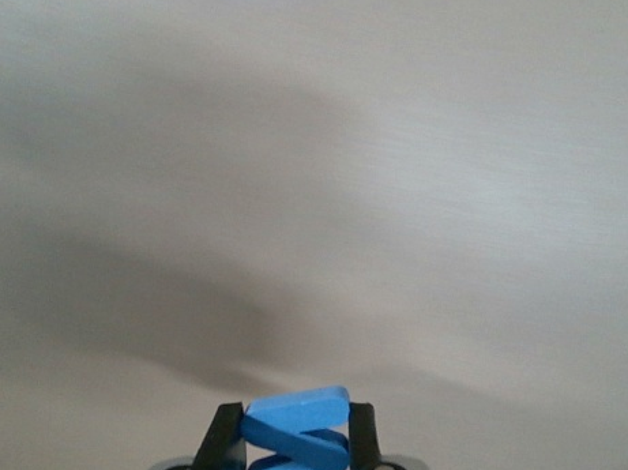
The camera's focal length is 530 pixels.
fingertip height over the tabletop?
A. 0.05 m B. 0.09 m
A

